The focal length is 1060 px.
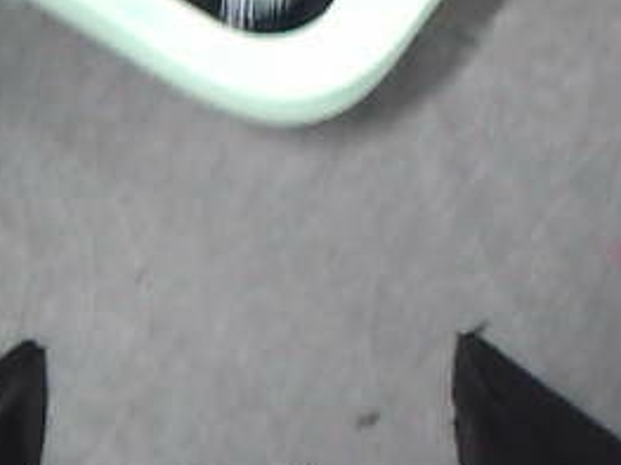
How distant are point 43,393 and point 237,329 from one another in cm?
23.0

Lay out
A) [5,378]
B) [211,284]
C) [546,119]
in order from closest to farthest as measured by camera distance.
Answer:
[5,378]
[211,284]
[546,119]

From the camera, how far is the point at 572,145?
384 mm

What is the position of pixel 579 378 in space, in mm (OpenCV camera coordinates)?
(86, 46, 356)

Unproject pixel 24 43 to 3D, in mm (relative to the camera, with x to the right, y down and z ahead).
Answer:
(-104, -69, 379)

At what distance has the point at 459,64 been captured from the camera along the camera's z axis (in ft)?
1.282

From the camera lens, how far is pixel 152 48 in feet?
1.074

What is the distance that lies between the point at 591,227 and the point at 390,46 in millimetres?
100

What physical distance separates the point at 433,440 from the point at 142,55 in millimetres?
152

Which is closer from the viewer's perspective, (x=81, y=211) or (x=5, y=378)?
(x=5, y=378)

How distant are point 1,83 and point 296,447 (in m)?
0.163

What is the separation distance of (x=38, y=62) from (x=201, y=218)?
0.085m

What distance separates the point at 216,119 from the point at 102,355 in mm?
91

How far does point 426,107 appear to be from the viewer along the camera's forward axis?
38.4cm

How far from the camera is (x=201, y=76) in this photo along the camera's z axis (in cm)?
32.5

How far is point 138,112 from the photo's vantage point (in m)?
0.374

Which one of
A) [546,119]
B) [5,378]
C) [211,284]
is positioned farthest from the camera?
[546,119]

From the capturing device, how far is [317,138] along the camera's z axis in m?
0.376

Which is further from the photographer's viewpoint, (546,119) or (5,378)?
(546,119)

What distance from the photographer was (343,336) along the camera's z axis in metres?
0.354

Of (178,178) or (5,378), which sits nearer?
(5,378)

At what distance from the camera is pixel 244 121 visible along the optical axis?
37.6cm

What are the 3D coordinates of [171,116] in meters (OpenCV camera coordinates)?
(-0.049, -0.041, 0.374)
